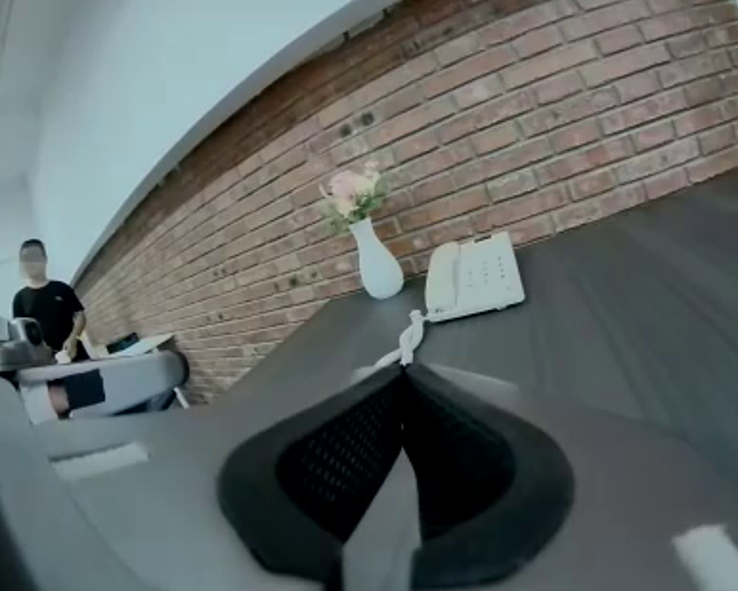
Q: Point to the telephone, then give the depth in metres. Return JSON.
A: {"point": [473, 274], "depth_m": 0.524}
